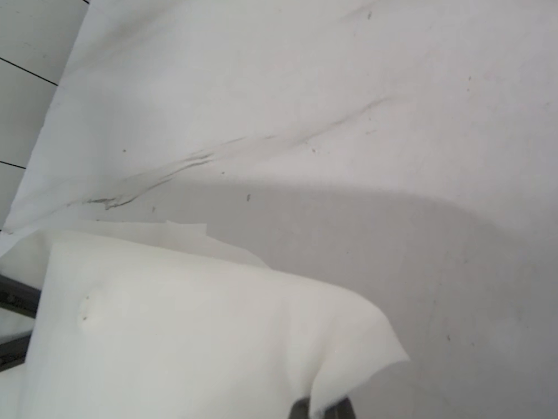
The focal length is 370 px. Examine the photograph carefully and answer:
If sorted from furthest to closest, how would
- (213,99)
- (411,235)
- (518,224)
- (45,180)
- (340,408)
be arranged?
(45,180), (213,99), (411,235), (518,224), (340,408)

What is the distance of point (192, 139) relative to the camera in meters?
0.224

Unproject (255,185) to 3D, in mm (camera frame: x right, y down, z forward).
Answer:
(-10, -11, 185)

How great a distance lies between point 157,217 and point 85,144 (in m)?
0.115

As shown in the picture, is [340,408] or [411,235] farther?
[411,235]

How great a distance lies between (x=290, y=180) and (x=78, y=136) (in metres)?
0.212

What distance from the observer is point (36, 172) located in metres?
0.341

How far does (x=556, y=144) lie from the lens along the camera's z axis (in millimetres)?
114

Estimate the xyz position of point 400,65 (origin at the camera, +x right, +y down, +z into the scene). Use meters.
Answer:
(0.053, -0.057, 0.154)

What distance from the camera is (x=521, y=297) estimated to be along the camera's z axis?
4.37 inches

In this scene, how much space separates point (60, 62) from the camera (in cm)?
38.9

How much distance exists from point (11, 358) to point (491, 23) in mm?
227

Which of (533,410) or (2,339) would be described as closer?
(533,410)

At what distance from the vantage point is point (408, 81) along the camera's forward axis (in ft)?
0.494

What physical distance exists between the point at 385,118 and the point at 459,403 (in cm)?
10.2

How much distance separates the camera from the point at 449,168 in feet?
0.435

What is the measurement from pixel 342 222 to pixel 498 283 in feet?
0.204

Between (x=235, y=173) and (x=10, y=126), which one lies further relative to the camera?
(x=10, y=126)

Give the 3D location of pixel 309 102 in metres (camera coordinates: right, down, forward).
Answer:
(0.016, -0.048, 0.179)

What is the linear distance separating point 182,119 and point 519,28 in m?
0.181

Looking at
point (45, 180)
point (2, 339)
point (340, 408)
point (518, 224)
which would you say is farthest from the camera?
point (45, 180)

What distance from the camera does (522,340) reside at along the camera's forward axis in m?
0.109

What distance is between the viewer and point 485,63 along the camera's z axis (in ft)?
0.437
